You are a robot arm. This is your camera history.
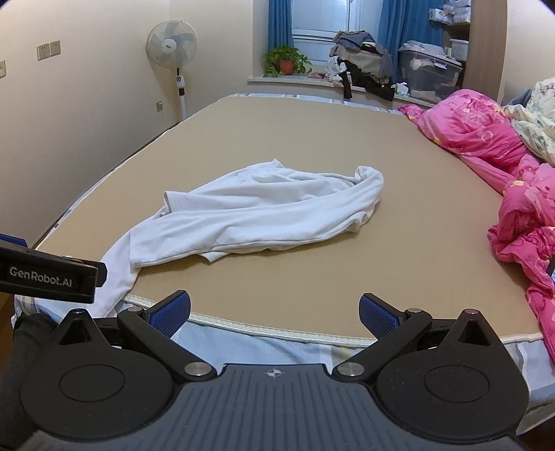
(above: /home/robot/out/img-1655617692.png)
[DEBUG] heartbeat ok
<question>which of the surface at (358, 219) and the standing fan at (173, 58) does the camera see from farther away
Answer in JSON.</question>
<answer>{"answer": "standing fan at (173, 58)"}</answer>
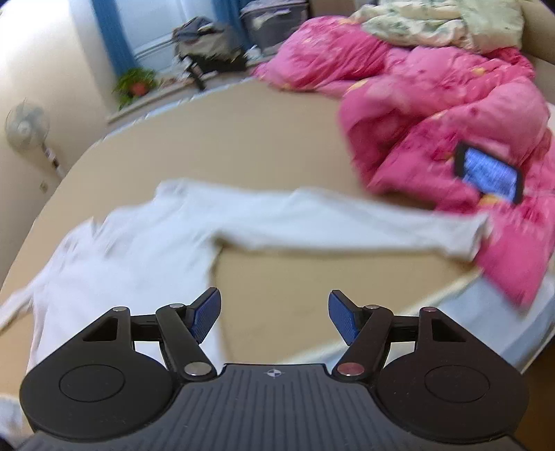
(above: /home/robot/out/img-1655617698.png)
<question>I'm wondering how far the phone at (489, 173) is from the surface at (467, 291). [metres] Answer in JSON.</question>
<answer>{"answer_m": 0.21}</answer>
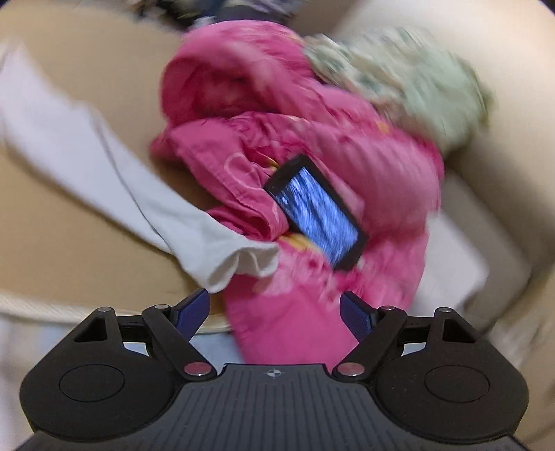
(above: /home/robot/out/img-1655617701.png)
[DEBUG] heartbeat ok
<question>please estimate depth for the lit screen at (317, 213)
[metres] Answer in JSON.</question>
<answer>{"answer_m": 0.32}</answer>
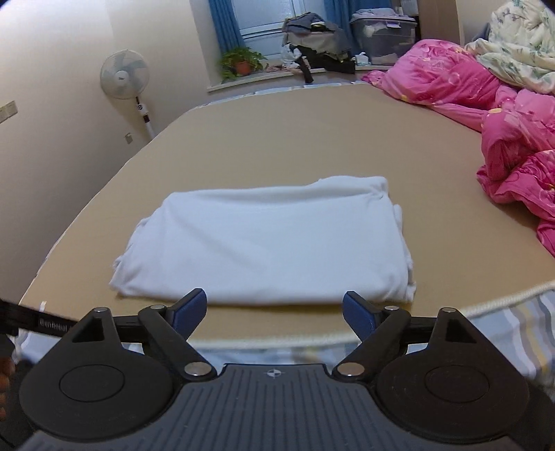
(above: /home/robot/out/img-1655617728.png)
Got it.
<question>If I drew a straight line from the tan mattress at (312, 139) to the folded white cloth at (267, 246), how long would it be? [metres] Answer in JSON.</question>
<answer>{"answer_m": 0.48}</answer>
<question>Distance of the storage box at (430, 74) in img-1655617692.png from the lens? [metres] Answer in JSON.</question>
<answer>{"answer_m": 1.75}</answer>
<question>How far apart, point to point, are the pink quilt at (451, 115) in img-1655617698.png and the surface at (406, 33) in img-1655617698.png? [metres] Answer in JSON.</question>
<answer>{"answer_m": 0.61}</answer>
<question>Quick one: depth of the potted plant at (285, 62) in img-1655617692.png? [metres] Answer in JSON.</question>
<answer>{"answer_m": 2.19}</answer>
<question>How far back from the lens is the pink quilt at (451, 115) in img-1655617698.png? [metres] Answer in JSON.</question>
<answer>{"answer_m": 0.36}</answer>
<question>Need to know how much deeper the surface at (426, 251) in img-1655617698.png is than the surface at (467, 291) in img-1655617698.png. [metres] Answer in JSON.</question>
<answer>{"answer_m": 0.06}</answer>
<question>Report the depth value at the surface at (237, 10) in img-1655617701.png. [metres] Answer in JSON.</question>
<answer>{"answer_m": 1.57}</answer>
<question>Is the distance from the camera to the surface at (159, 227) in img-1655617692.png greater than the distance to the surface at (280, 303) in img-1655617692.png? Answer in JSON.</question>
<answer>{"answer": true}</answer>
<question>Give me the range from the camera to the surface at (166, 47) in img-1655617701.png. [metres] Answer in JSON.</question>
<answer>{"answer_m": 0.80}</answer>
